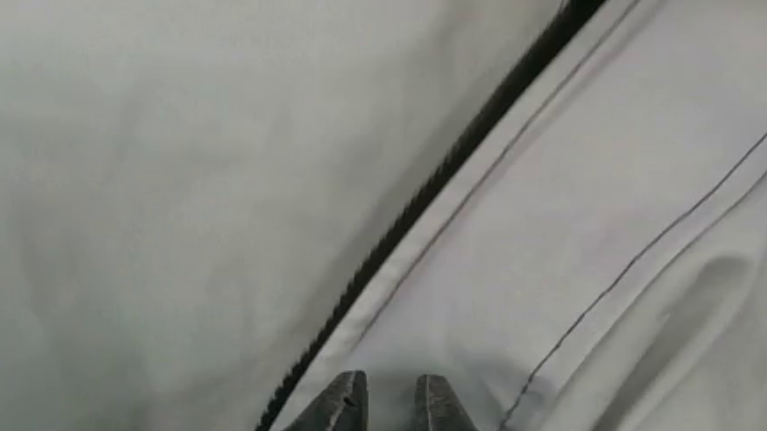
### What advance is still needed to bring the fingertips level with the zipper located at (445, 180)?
2.3 inches.

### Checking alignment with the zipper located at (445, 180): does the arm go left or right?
Right.

